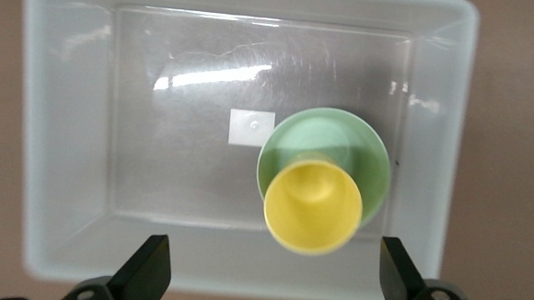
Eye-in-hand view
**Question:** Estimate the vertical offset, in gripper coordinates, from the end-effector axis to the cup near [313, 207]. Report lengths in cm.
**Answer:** down: 3.8 centimetres

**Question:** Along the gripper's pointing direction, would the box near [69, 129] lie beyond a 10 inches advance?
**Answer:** nope

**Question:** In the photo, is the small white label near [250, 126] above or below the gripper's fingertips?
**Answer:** above

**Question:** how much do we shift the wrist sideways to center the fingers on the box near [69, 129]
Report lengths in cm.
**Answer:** left: 18.7 centimetres

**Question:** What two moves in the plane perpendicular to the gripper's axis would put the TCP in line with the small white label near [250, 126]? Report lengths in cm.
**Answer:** left: 3.8 centimetres, then up: 4.1 centimetres

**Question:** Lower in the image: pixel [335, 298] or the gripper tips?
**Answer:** pixel [335, 298]

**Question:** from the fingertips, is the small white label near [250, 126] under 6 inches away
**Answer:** nope

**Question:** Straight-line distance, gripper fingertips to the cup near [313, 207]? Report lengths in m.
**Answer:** 0.193 metres

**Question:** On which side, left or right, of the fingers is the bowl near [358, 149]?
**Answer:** right

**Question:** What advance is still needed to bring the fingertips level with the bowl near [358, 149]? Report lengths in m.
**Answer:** 0.198 metres

